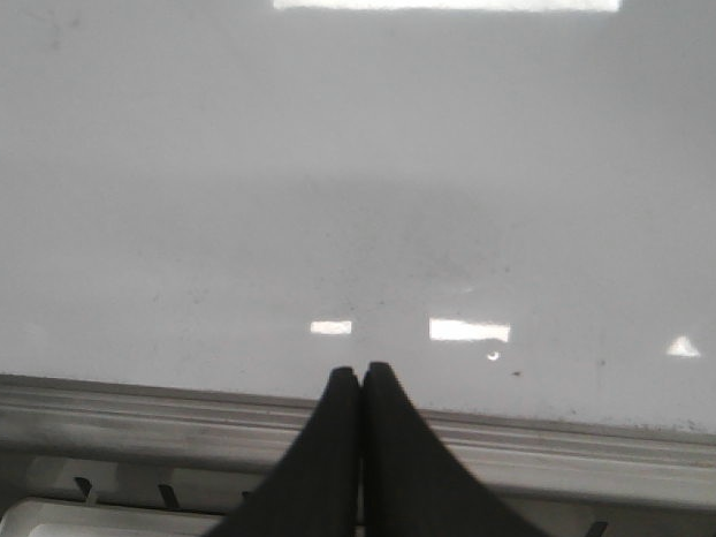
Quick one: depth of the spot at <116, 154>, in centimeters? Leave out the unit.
18.7
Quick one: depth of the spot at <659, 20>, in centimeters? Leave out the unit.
17.4
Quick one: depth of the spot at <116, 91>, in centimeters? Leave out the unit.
18.7
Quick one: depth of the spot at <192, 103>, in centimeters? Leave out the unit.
18.6
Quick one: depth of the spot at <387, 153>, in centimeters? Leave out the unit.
18.0
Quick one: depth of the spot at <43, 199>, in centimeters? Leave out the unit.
18.8
